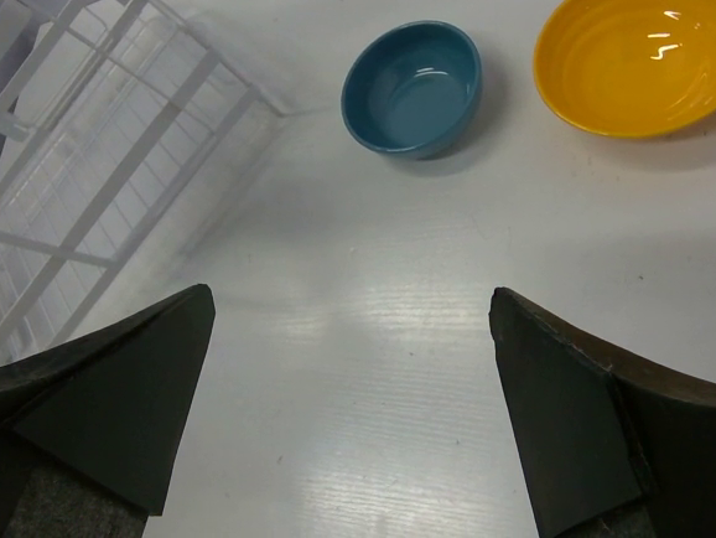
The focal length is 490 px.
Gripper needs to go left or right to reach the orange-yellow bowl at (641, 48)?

right

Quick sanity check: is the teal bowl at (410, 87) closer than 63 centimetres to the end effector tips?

yep

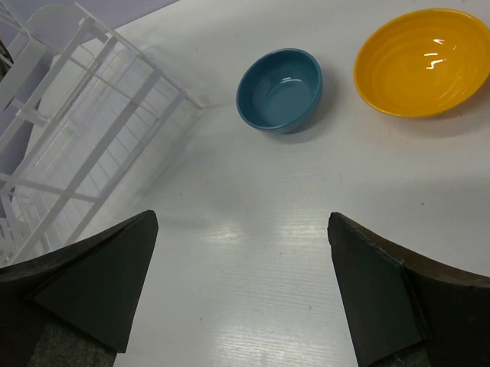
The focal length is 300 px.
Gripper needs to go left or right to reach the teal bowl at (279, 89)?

right

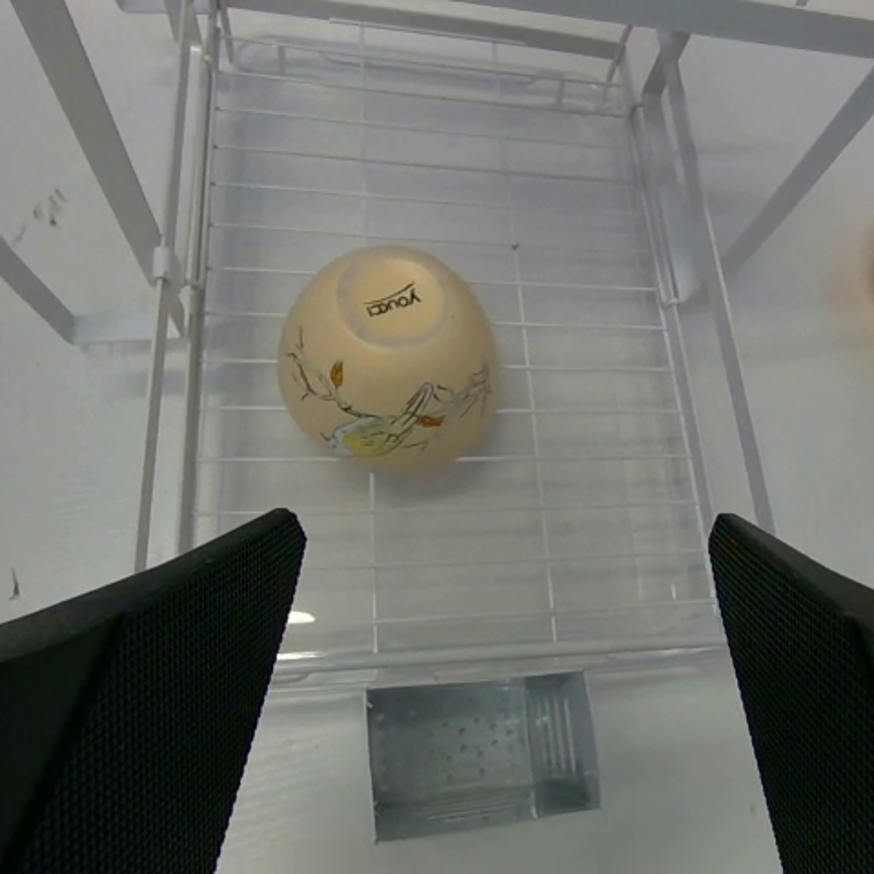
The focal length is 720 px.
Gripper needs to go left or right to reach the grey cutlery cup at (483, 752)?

left

